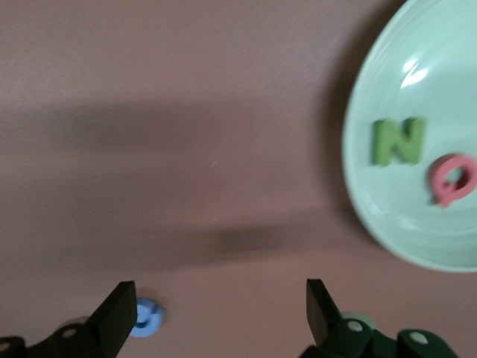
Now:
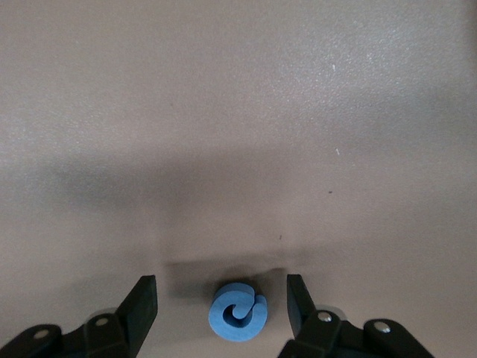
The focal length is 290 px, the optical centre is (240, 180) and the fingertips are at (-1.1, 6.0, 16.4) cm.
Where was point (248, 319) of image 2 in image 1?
[148, 323]
